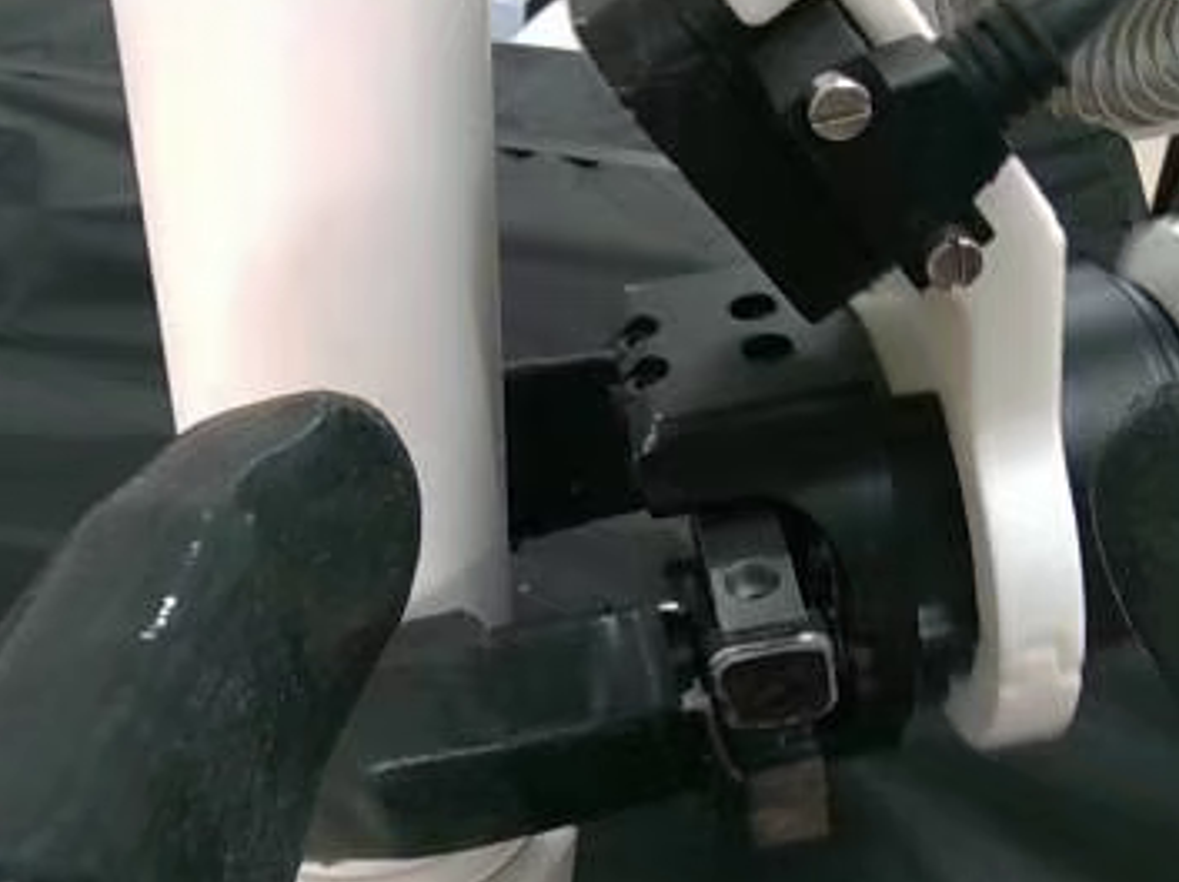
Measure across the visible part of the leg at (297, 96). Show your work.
Actual size ≈ 4.3 cm
Edges: (128, 103), (492, 90)
Apparent size = √((492 − 128)² + (103 − 90)²) = 364 px
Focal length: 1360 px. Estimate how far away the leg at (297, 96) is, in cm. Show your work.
Depth = focal length × actual size / apparent size = 1360 × 4.3 / 364 = 16.1 cm
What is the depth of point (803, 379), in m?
0.152
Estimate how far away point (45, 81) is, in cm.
48.2
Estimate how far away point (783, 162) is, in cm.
13.4
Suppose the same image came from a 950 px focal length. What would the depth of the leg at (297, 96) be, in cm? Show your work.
Depth = focal length × actual size / apparent size = 950 × 4.3 / 364 = 11.2 cm
